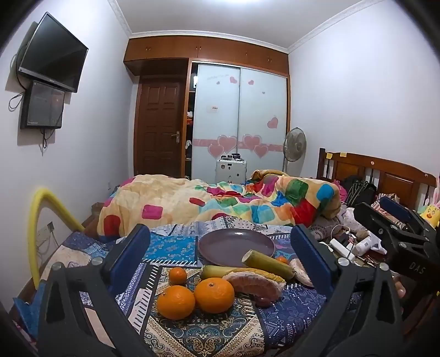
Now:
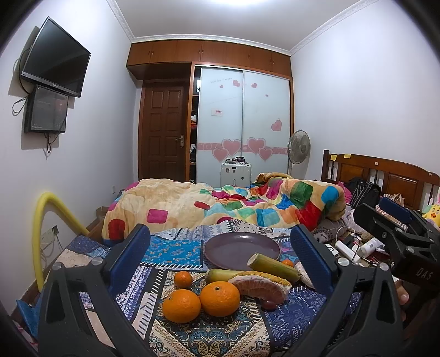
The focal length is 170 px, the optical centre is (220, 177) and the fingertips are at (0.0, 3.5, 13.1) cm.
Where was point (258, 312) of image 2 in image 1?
[253, 308]
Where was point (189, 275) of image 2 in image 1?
[184, 271]
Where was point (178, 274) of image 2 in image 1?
[173, 270]
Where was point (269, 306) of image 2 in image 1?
[264, 303]
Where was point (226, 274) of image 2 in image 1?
[220, 270]
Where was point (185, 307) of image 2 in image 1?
[179, 303]
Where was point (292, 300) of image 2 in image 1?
[287, 297]
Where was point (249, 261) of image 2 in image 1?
[243, 257]
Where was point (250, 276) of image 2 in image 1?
[244, 273]
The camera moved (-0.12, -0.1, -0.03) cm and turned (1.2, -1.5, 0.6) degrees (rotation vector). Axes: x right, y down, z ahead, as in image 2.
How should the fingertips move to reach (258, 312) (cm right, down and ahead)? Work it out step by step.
Same point in image 1: (253, 308)
Lens distortion: too large to triangulate
Depth by eye ≈ 21.3 cm
Right of the camera ≈ 6.5 cm
Down from the camera ≈ 22.9 cm
From the fingertips = (right, down, depth) - fingertips = (6.5, 22.9, 21.3) - (0.0, 3.5, 13.1) = (6.5, 19.4, 8.2) cm
Between the fingers? no
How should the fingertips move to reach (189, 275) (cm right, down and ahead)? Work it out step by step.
Same point in image 1: (184, 271)
Lens distortion: too large to triangulate
Depth by eye ≈ 29.1 cm
Right of the camera ≈ -6.1 cm
Down from the camera ≈ 19.6 cm
From the fingertips = (right, down, depth) - fingertips = (-6.1, 19.6, 29.1) - (0.0, 3.5, 13.1) = (-6.1, 16.1, 16.0) cm
Between the fingers? no
